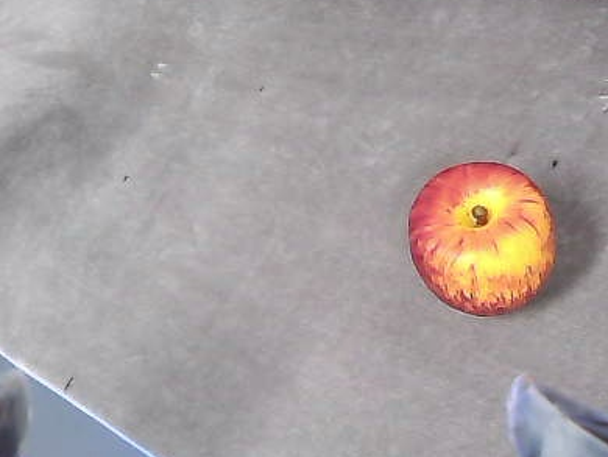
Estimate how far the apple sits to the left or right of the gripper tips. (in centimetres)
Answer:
9.8 to the right
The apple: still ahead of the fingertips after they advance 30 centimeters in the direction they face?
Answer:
Nope.
